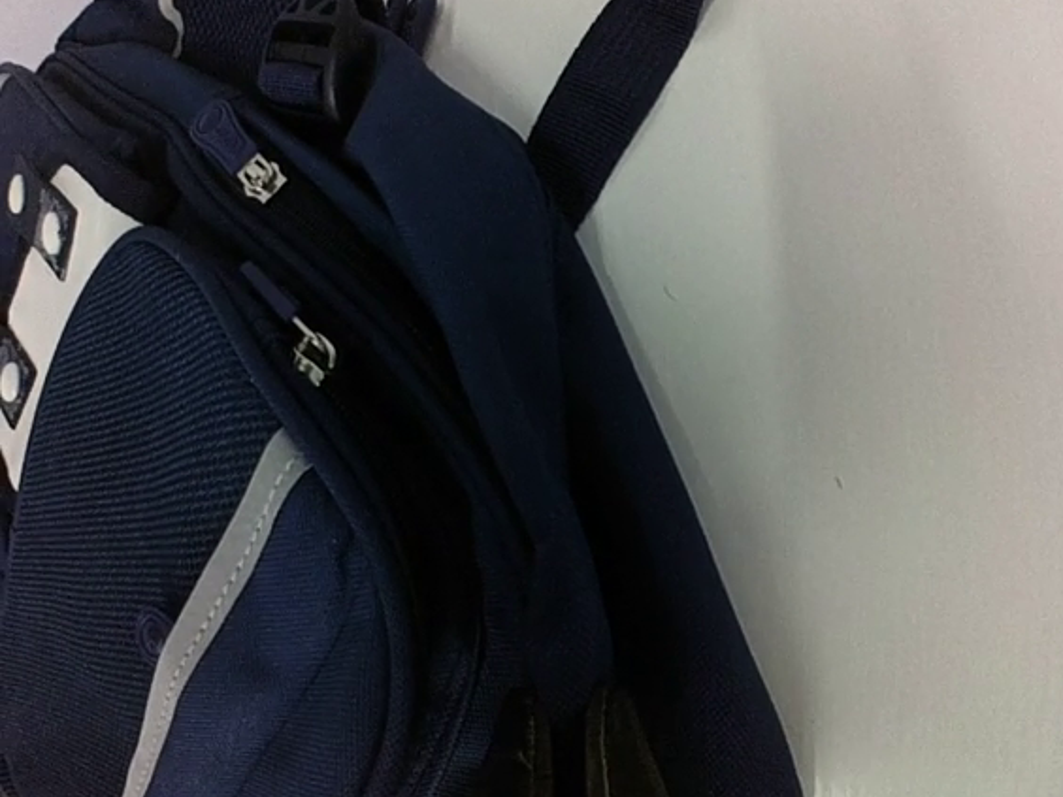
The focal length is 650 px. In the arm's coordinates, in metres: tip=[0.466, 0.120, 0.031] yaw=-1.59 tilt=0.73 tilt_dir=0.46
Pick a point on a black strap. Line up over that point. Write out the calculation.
Black strap: pixel (632, 65)
Where the gripper would land: (603, 710)
Offset right in the picture ~ 0.000 m
Offset up in the picture ~ 0.129 m
Picture right, in the arm's axes = (cos(yaw), sin(yaw)) = (cos(-1.59), sin(-1.59)) = (-0.019, -1.000)
Picture up, in the arm's axes = (-sin(yaw), cos(yaw)) = (1.000, -0.019)
Move = offset right * picture right + offset up * picture up = 0.000 * (-0.019, -1.000) + 0.129 * (1.000, -0.019) = (0.129, -0.002) m
New position = tip + move = (0.466, 0.120) + (0.129, -0.002) = (0.595, 0.118) m
Distance to move = sqrt(0.129**2 + (-0.002)**2) = 0.129 m
Lined up before the move (within 0.02 m)? 0.129 >= 0.02, so no
